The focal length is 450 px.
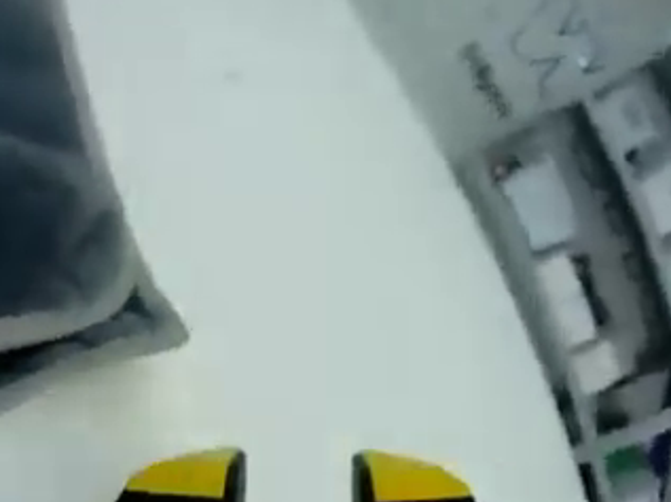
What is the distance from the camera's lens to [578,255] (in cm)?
220.7

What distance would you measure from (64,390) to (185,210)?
0.10 meters

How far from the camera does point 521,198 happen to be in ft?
6.42

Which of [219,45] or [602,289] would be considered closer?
[219,45]

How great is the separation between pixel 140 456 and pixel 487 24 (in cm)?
258.8

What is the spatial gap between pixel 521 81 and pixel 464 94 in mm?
335

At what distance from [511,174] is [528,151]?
7.76 inches

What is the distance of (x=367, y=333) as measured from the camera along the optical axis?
0.27m

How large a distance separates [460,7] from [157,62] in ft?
8.08

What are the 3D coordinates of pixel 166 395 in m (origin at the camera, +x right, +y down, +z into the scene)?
(-0.057, 0.050, 0.141)

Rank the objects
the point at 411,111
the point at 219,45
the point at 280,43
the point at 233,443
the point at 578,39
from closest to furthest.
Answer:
the point at 233,443, the point at 219,45, the point at 280,43, the point at 411,111, the point at 578,39

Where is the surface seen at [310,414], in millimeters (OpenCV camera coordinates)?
(-11, 75, 198)

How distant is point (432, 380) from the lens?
0.33 metres

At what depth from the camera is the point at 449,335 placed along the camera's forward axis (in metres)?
0.40

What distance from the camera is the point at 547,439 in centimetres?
59.3

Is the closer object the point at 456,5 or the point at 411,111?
the point at 411,111

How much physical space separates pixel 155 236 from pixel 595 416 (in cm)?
280.8

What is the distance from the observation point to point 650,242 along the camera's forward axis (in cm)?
149.7

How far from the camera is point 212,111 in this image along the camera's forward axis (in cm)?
24.2

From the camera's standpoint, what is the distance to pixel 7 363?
0.290 feet

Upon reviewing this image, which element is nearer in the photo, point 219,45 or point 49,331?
point 49,331

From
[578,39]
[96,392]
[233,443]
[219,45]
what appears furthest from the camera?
[578,39]

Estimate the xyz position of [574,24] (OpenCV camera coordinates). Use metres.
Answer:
(1.333, -1.208, 1.966)
